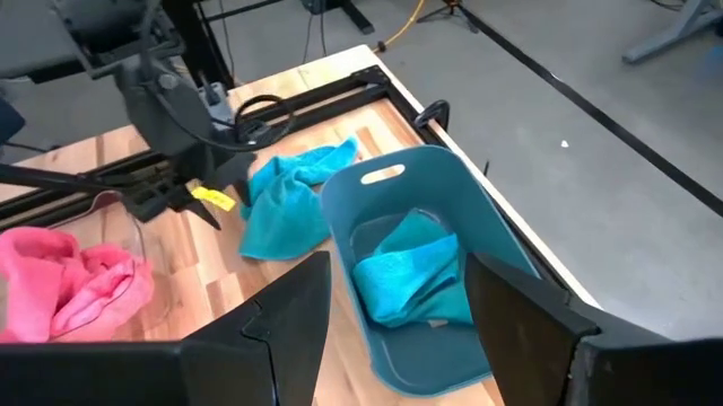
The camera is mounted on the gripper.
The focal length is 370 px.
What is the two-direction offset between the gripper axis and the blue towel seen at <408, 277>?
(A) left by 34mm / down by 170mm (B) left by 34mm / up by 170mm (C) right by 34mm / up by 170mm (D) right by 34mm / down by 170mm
D

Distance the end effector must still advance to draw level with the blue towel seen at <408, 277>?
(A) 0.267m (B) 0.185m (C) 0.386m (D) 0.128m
A

